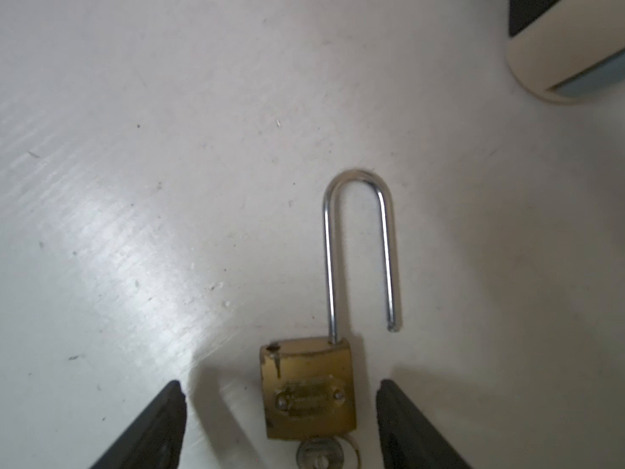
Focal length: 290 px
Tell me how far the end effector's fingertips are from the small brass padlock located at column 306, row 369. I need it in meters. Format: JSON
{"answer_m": 0.014}
